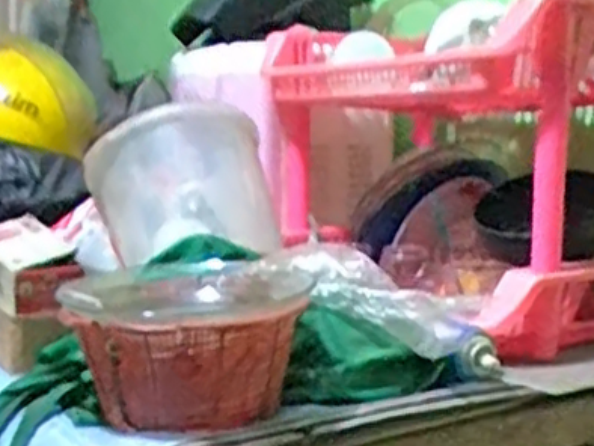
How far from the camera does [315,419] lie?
0.72 metres

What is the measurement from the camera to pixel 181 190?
1.07 metres

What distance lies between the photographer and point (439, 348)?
808 mm

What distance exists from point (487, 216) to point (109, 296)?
0.55 metres

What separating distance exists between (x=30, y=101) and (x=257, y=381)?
570mm

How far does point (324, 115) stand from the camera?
1232mm

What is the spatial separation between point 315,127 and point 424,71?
25.6 cm

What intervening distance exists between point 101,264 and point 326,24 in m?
0.47

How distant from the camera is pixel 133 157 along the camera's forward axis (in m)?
0.99

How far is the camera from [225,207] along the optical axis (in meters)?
1.11

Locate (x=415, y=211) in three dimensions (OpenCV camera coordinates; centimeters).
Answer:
(14.2, -1.3, 111.3)

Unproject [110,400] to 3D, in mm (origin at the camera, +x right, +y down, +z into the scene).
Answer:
(-149, 142, 727)

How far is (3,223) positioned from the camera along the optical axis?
1051 millimetres

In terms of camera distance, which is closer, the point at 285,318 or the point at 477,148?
the point at 285,318

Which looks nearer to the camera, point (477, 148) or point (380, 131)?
point (477, 148)

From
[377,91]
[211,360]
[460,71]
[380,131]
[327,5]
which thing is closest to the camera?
[211,360]

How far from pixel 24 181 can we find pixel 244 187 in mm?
260

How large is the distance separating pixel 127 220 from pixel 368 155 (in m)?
0.46

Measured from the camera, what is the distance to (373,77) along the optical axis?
977 mm

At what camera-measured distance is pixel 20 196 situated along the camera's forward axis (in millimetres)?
1072

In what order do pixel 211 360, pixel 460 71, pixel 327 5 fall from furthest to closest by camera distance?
pixel 327 5, pixel 460 71, pixel 211 360

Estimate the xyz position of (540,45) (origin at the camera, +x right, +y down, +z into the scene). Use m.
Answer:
(0.227, -0.165, 0.872)
